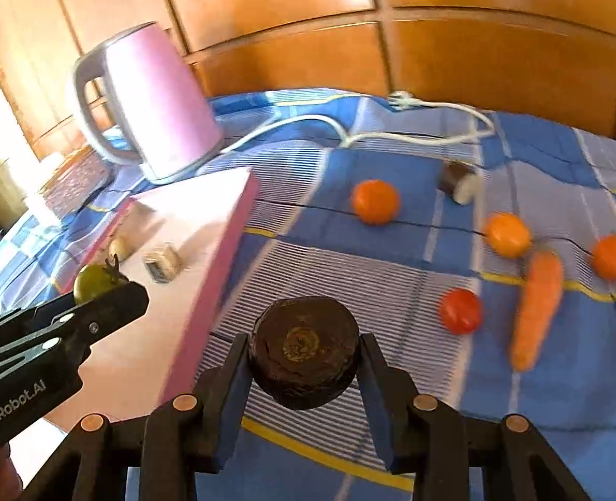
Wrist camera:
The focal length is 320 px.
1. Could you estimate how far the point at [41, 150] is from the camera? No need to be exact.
104 cm from the camera.
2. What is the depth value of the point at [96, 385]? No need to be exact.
Approximately 21 cm.
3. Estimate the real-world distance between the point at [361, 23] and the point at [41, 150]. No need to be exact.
My estimate is 148 cm.
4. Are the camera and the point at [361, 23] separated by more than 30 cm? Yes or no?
Yes
